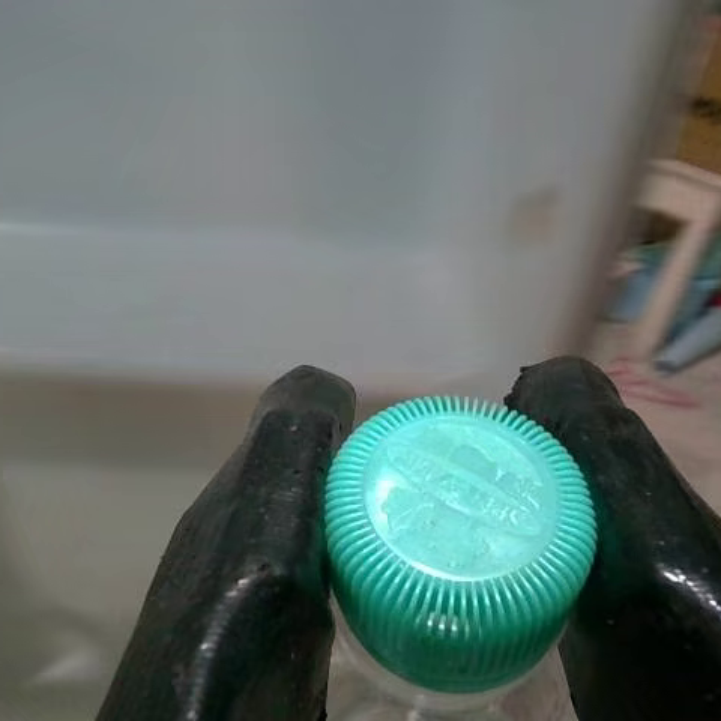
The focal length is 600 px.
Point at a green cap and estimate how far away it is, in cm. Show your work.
Position in the image: (458, 511)
Edge pixels: (461, 400), (461, 691)
Size in pixels = 691 - 400 = 291 px
True size: about 3.2 cm
Depth = focal length * true size / size in pixels = 600 * 3.2 / 291 = 6.6 cm
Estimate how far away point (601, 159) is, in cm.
14.1
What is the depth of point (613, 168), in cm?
13.8
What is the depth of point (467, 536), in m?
0.064
